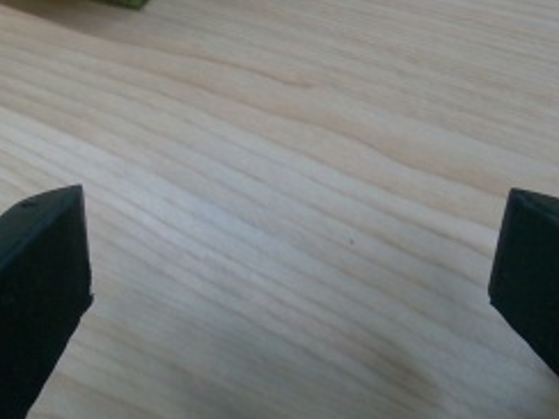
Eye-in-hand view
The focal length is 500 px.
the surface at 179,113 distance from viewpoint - 16.4 cm.
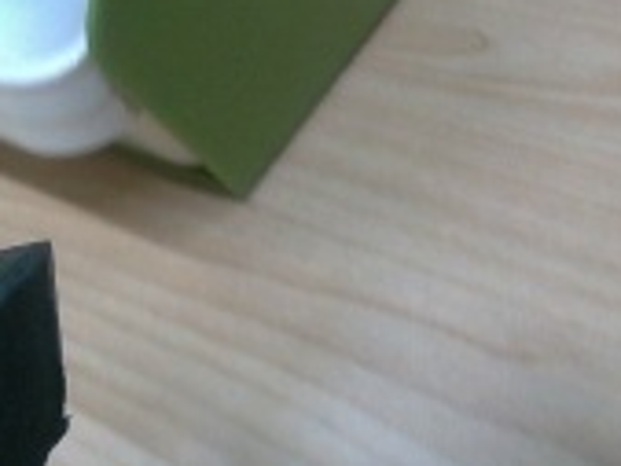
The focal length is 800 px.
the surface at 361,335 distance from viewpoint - 17.2 cm.
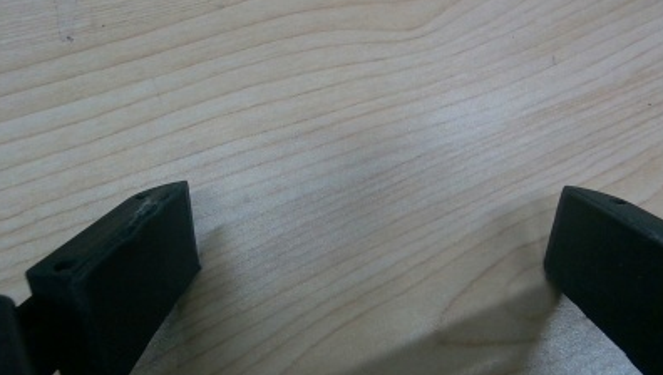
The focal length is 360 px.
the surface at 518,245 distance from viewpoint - 9.8 cm.
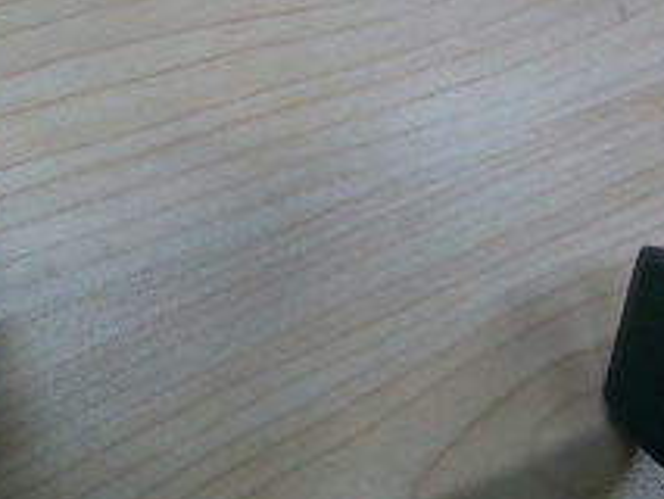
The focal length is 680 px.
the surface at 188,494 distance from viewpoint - 8.9 cm.
